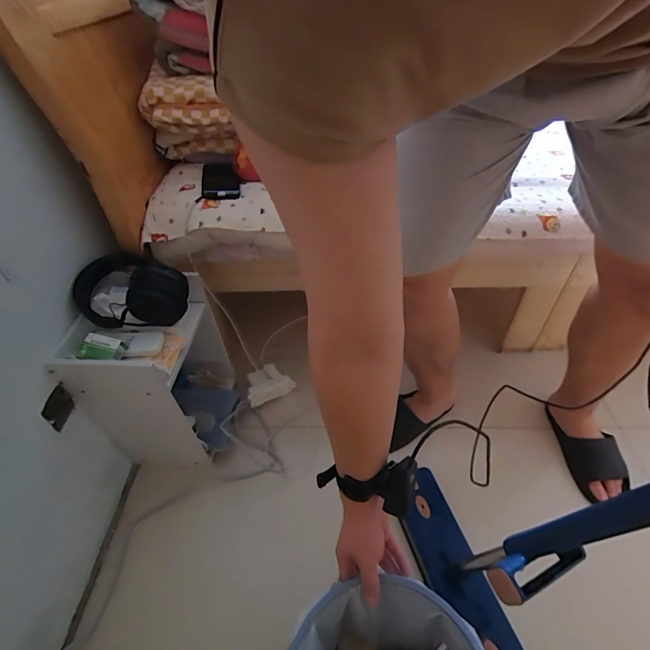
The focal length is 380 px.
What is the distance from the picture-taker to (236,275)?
94.0 cm

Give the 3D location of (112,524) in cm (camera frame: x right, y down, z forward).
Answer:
(-46.2, 43.3, 82.8)

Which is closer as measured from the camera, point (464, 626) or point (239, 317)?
point (464, 626)

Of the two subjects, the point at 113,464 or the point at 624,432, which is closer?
the point at 113,464

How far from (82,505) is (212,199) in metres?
0.701

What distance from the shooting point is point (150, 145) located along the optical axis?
2.957ft

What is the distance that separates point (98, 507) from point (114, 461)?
95mm

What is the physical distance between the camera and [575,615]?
2.623 feet

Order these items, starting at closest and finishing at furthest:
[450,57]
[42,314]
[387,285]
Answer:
[450,57] → [387,285] → [42,314]

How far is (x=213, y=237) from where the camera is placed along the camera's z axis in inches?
32.32

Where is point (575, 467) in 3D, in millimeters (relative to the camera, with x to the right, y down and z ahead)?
(602, 342, 914)

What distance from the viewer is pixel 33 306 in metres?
0.653

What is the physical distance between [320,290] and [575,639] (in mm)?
942

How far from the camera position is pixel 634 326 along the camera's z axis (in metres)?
0.624

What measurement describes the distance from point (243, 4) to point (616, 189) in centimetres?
55.2

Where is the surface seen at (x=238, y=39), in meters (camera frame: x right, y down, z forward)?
(-0.045, -0.150, 0.201)

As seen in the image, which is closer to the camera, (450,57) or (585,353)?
(450,57)

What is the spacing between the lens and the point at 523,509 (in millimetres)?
945

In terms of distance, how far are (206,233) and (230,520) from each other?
64.2 cm

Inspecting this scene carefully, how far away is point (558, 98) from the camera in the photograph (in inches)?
17.98

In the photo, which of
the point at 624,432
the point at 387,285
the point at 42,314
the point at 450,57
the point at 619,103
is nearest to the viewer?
the point at 450,57

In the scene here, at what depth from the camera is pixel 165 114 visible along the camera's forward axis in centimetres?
84.2

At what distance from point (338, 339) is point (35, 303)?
0.602 meters
